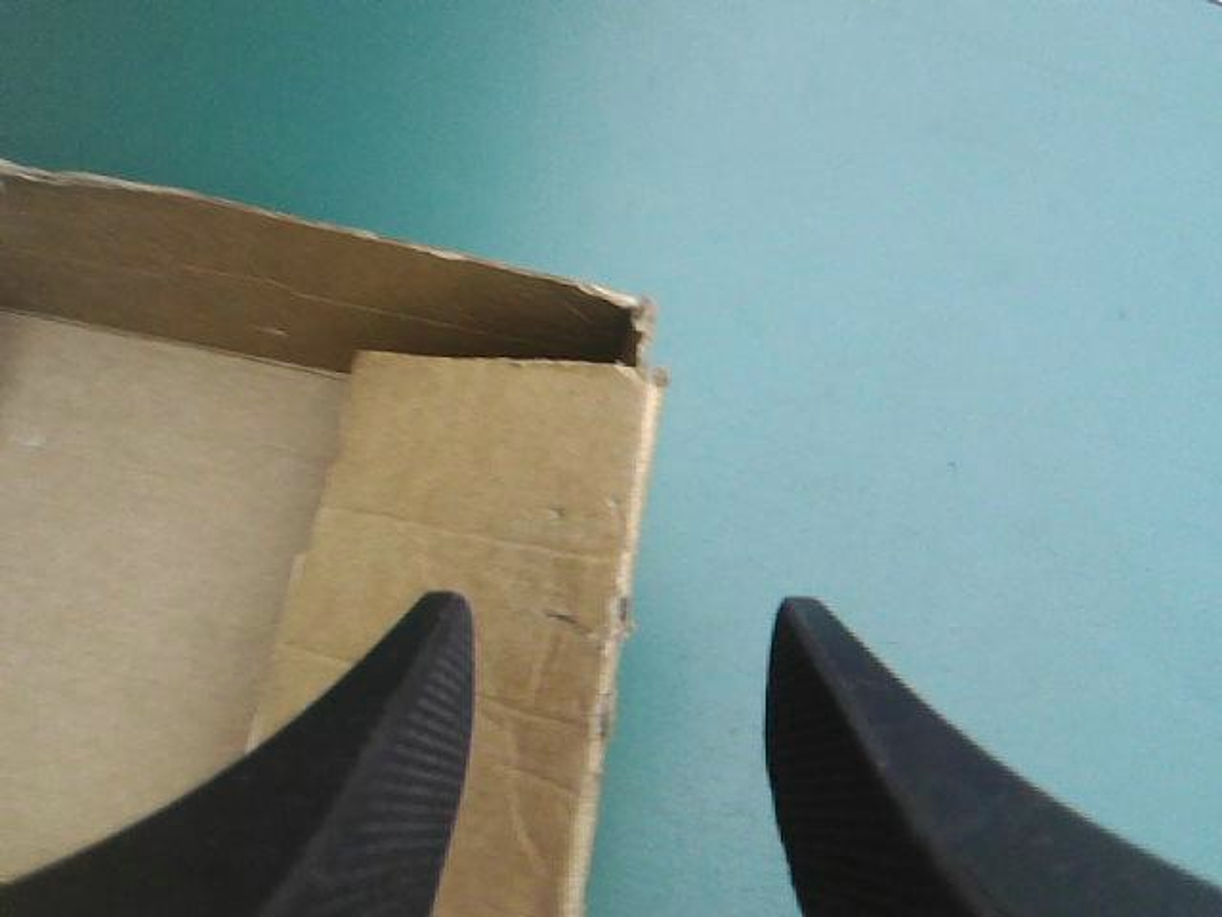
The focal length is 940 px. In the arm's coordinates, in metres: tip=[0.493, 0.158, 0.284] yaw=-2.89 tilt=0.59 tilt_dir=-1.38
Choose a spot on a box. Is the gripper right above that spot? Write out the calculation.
Box: at (277, 425)
Spot straight below the gripper: (598, 650)
Gap right in the picture ≈ -0.103 m
Gap up in the picture ≈ 0.068 m
Picture right, in the arm's axes = (cos(yaw), sin(yaw)) = (cos(-2.89), sin(-2.89)) = (-0.969, -0.249)
Picture up, in the arm's axes = (-sin(yaw), cos(yaw)) = (0.249, -0.969)
Move = gap right × picture right + gap up × picture up = -0.103 × (-0.969, -0.249) + 0.068 × (0.249, -0.969) = (0.117, -0.040) m
Goal = tip + move = (0.493, 0.158) + (0.117, -0.040) = (0.610, 0.118) m
Length of the move = √(0.117² + (-0.040)²) = 0.124 m
Lined up (within 0.02 m)? 0.124 ≥ 0.02, so no
